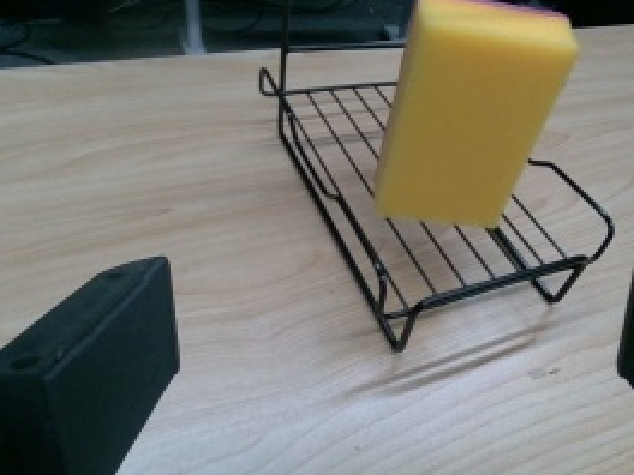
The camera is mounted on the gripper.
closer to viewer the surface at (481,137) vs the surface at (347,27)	surface at (481,137)
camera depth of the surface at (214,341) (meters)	0.261
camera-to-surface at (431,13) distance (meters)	0.213
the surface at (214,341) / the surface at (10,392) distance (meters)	0.202
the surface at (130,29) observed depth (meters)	1.725
